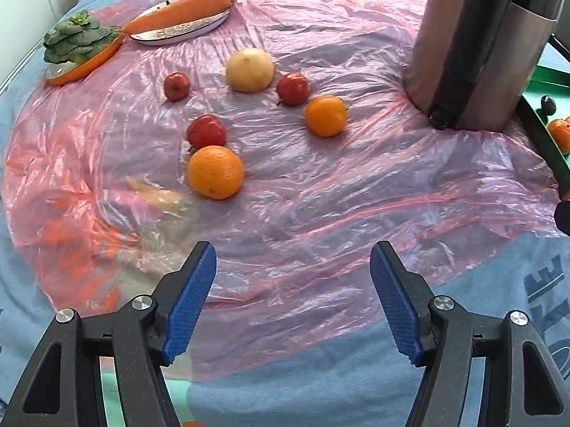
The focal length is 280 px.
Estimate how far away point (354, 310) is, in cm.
16.5
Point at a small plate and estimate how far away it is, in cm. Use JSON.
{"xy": [185, 31], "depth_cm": 38.4}
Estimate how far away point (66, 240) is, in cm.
19.0
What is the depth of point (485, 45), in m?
0.15
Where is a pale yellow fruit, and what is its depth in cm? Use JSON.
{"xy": [249, 68], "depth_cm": 27.7}
